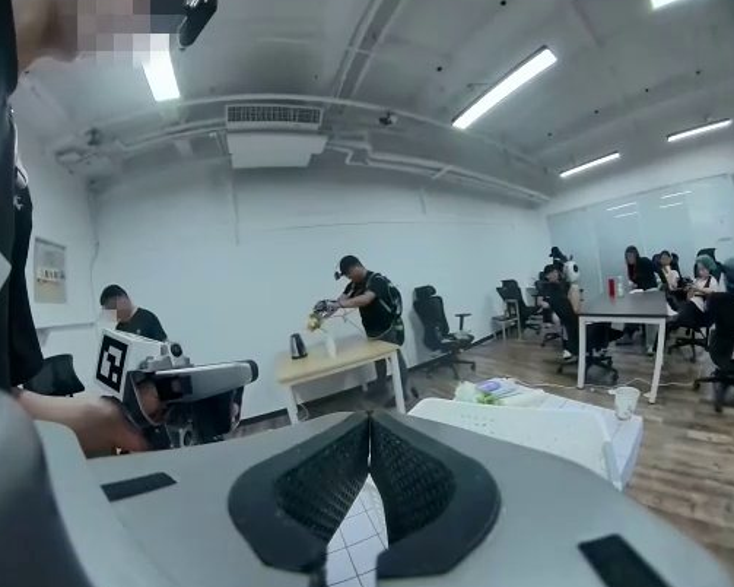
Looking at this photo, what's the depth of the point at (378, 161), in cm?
247.6
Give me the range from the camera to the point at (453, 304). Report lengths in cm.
331.8
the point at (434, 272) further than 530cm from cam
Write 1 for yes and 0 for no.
0
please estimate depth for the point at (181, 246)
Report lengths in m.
1.954
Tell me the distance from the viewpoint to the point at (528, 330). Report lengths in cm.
361.4
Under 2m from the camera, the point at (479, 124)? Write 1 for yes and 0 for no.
0
